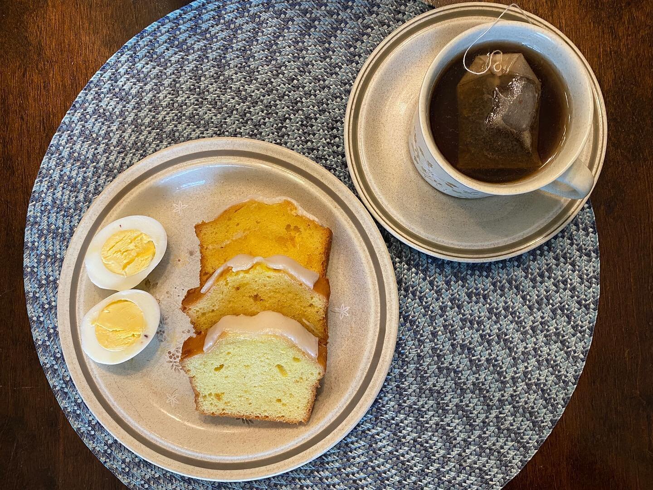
(1) How far is the slice of lemon cake at (x=261, y=293) from me, looking through this camera? I need it in cm. Roughly is fine. Digits only.
Solution: 40
(2) I'd like to know the width of the tea bag. I need it in cm. Roughly is fine. Digits only.
Solution: 4
(3) What's the end-to-end length of the tea bag? I need it in cm. Roughly is fine. Digits only.
Solution: 6
(4) Quick one: is the hard boiled egg half at (x=125, y=252) under 3 cm wide? Reply YES or NO.
Solution: NO.
(5) How long is it, the slice of lemon cake at (x=261, y=293)? I need it in cm. Roughly is fine. Digits only.
Solution: 9
(6) How wide is the teacup from the gripper's point of view? I need it in cm. Roughly is fine. Digits only.
Solution: 9
(7) Tell me the width of the ceramic plate at (x=157, y=370) in the real world. I need it in cm. Roughly is fine. Digits only.
Solution: 21
(8) Roughly how far is the slice of lemon cake at (x=261, y=293) from the tea bag at (x=498, y=115) in the actual scene? I need it in cm. Roughly is fine. Digits only.
Solution: 17
